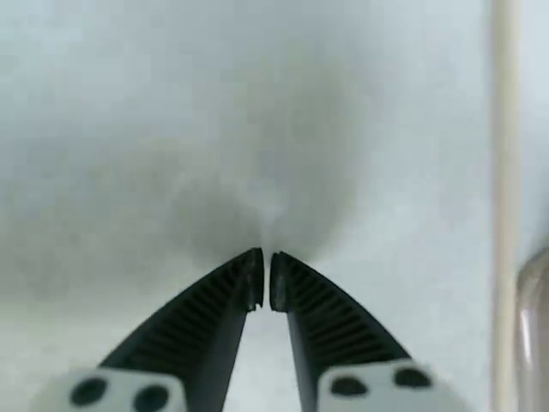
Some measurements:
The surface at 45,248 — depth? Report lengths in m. 0.132 meters
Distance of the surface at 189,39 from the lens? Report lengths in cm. 12.5 centimeters
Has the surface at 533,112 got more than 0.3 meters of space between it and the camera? no
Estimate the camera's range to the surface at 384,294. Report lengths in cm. 15.9 centimeters
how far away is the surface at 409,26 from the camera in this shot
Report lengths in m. 0.138 meters
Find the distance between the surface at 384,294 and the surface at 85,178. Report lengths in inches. 4.8 inches
